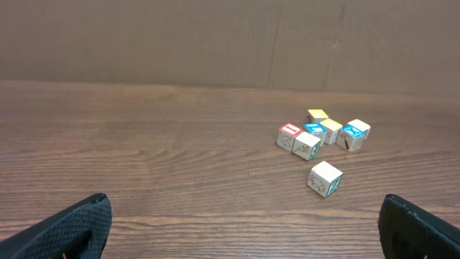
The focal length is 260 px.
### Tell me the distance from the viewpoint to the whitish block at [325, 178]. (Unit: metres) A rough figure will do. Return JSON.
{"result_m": 0.33}

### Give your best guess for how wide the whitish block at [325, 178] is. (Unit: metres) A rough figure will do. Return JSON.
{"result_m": 0.04}

